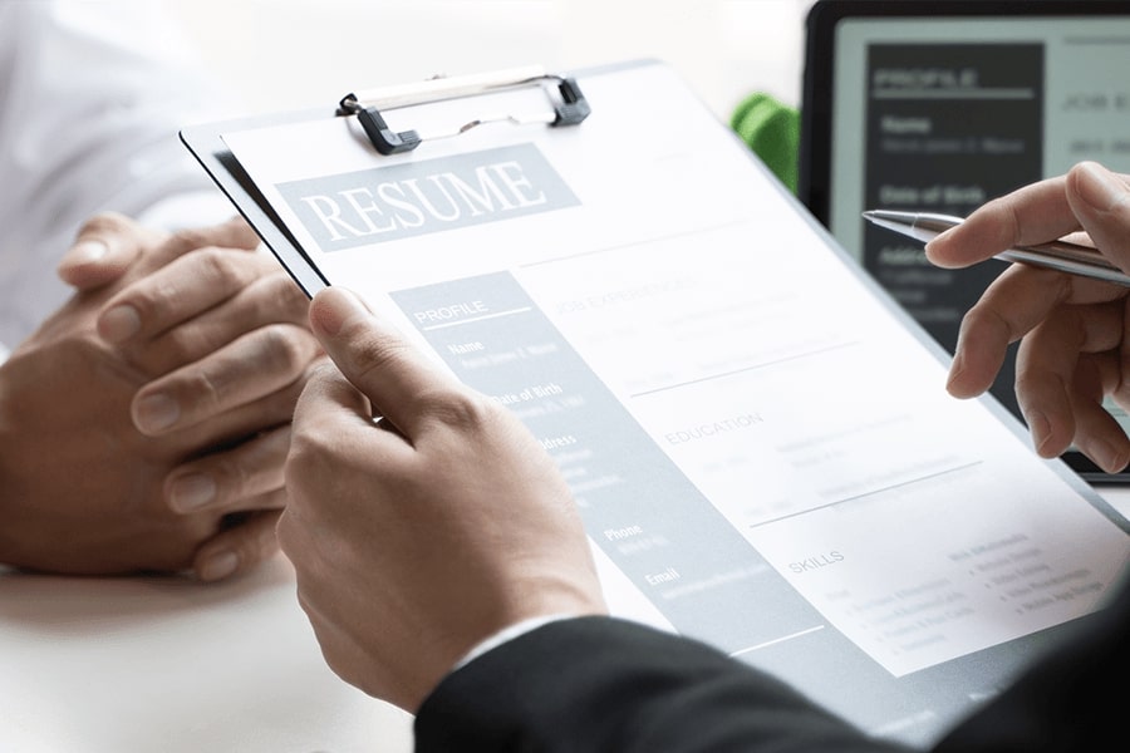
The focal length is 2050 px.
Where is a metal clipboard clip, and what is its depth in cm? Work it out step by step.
Pixel: (457, 89)
Edge pixels: (337, 114), (580, 92)
Span in the image = √((580 − 337)² + (114 − 92)²) = 244 px
True span ≈ 11.5 cm
Distance from the camera = focal length × true span / span in the image = 2050 × 11.5 / 244 = 96.6 cm
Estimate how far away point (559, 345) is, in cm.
88.2
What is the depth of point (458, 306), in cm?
87.2
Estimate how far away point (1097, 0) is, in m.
1.199
